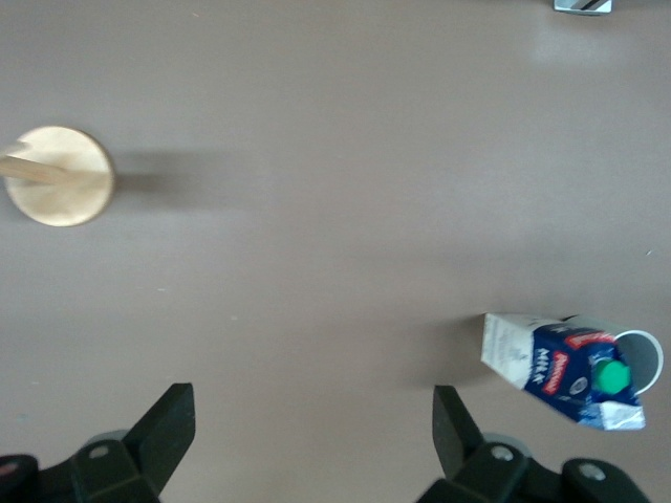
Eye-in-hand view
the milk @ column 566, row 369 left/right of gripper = Right
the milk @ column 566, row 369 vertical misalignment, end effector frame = 8.0 centimetres down
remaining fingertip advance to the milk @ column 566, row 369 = 25.4 centimetres
